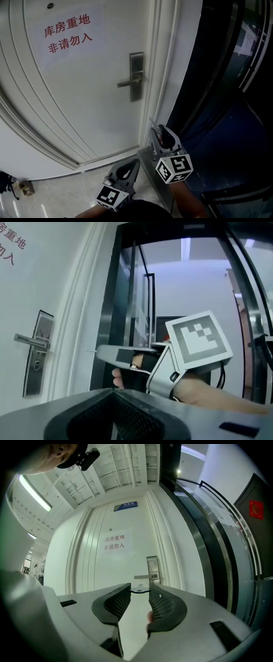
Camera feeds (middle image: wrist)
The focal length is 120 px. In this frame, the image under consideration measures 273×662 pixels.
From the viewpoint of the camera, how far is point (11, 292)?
0.793ft

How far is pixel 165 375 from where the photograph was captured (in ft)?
0.44

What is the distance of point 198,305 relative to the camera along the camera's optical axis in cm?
345.2

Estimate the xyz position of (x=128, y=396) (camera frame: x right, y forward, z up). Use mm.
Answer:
(-5, 93, -54)

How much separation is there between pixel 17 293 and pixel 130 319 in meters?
0.58

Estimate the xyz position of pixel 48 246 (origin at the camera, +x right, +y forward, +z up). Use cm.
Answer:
(-35.3, 36.2, 37.3)

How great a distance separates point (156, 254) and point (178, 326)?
181.40 inches

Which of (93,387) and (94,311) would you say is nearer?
(93,387)

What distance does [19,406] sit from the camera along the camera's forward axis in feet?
0.80

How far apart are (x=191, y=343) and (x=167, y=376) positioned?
47 mm

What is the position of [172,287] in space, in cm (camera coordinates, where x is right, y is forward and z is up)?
(115.4, 375.0, 137.6)

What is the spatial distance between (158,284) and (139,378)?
4.03 m

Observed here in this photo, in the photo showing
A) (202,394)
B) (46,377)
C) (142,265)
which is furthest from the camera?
(142,265)

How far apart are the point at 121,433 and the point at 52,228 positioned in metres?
0.72

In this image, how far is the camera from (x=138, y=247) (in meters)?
1.17

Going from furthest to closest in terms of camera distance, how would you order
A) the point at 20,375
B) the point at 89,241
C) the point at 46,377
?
the point at 89,241 → the point at 46,377 → the point at 20,375

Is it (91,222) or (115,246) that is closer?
(91,222)

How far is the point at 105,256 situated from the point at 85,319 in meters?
0.57

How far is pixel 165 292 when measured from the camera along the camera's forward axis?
3.73 m

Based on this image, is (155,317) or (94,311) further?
(155,317)

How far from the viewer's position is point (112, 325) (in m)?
0.71

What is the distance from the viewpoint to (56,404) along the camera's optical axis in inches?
2.57

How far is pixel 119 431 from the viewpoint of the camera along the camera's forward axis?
90 millimetres
